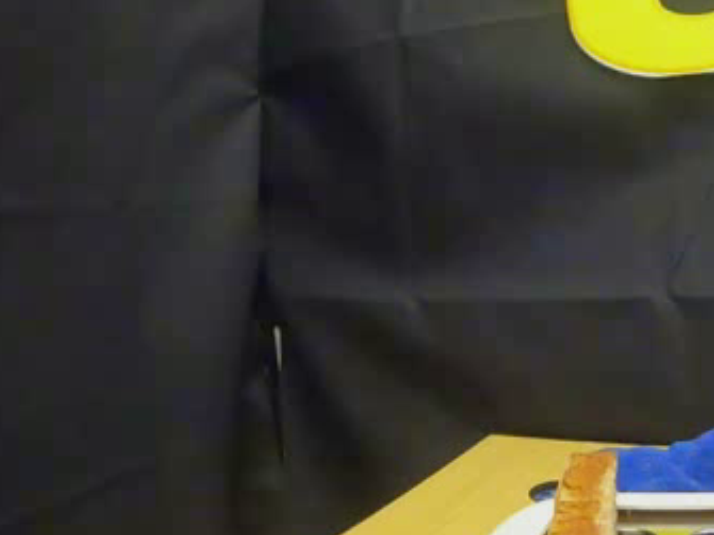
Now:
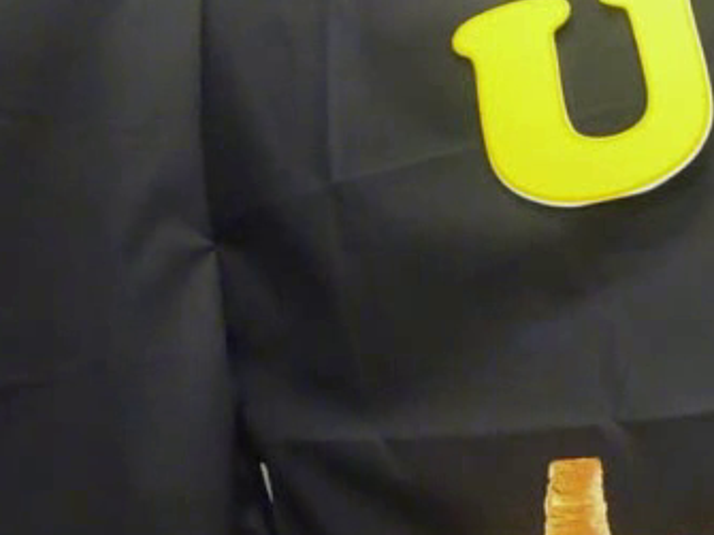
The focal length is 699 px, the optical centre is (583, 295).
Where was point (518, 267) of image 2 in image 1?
[582, 138]
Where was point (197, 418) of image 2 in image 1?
[216, 272]
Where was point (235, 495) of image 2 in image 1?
[243, 357]
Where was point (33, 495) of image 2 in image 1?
[29, 333]
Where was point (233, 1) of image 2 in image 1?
out of view
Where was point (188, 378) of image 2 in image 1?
[214, 229]
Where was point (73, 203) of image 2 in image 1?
[124, 36]
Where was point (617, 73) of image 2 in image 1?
out of view
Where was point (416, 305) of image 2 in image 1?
[471, 168]
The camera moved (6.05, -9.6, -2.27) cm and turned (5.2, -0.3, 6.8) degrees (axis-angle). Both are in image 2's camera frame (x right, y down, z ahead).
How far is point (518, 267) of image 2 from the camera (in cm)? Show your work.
In image 1: (582, 138)
Lens distortion: too large to triangulate
Depth ≈ 79.3 cm
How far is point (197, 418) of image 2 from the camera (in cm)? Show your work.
In image 1: (216, 272)
Lens distortion: too large to triangulate
Depth ≈ 83.2 cm
